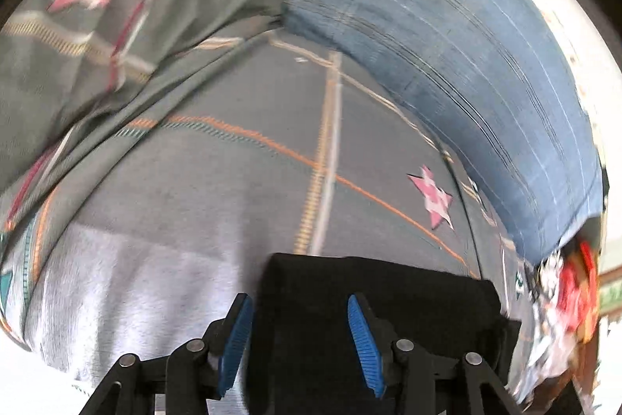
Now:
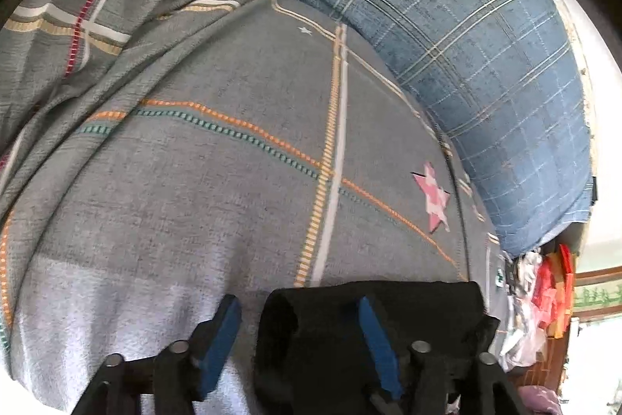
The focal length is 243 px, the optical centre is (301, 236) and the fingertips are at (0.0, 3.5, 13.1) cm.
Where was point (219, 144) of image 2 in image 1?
[229, 147]
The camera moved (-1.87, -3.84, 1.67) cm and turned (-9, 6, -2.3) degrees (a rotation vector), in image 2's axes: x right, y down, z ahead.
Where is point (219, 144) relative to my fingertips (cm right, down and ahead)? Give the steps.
Same point in image 1: (229, 147)
Lens distortion: small
Corrected for the turn = (229, 147) rotated by (9, -6, 2.3) degrees = (198, 92)
Parallax in y = 92 - 144 = -52 px
Pixels from centre = 92 - 236 = -144 px
Depth = (focal length × move down - pixels from centre × move ahead) / parallax = (243 × (-3.84) - (-144) × 1.67) / (-52) = (-933.12 - (-240.48)) / (-52) = -692.64 / (-52) = 13.3 cm
Right of the camera ≈ -4.9 cm
Down from the camera ≈ -5.6 cm
Offset = (right, down, depth) - fingertips = (-4.9, -5.6, 13.3) - (0.0, 3.5, 13.1) = (-4.9, -9.1, 0.2) cm
Between the fingers? no
